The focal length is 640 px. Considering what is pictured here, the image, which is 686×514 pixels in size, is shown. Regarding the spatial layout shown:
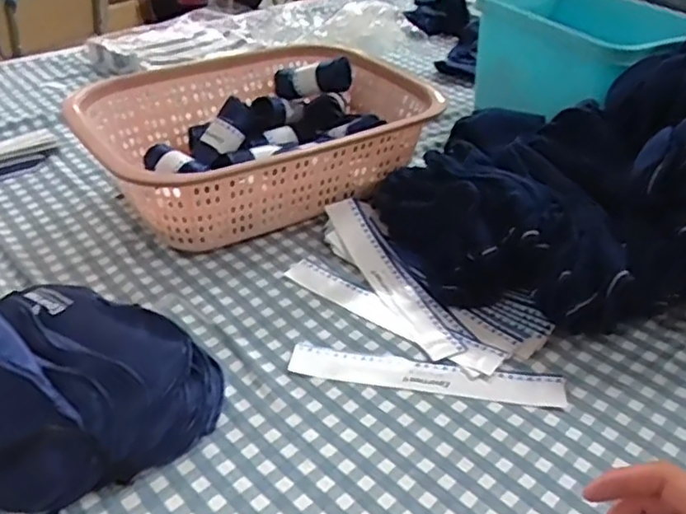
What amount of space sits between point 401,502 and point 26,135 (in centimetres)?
68.9

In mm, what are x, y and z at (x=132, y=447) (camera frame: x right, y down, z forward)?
(-140, 127, 425)

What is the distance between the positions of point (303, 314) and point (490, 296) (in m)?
0.171

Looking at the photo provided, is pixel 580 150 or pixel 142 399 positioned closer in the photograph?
pixel 142 399

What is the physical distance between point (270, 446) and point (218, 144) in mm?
389

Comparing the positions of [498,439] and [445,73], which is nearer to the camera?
[498,439]

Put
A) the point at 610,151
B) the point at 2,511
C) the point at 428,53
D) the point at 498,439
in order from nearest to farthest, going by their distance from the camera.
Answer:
the point at 2,511 → the point at 498,439 → the point at 610,151 → the point at 428,53

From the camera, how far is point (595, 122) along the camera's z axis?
59.8cm

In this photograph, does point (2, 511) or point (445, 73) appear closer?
point (2, 511)

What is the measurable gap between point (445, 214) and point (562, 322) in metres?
0.138

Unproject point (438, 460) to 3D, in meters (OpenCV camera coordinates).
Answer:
(0.067, 0.144, 0.452)

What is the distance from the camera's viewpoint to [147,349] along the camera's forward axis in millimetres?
447

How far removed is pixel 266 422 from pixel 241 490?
2.29 inches

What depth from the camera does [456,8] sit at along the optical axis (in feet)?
3.689

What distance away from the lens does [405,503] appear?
42.6 cm

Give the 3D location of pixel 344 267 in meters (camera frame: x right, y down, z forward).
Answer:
(0.001, 0.010, 0.629)

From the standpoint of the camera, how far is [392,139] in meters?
0.674

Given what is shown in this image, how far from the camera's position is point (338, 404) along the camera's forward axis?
491 millimetres

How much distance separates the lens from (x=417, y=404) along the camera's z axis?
49.4cm

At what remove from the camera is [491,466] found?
0.449 m

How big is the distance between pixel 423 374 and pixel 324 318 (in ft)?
0.345

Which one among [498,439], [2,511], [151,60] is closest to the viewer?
[2,511]

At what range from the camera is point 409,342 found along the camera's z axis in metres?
0.547
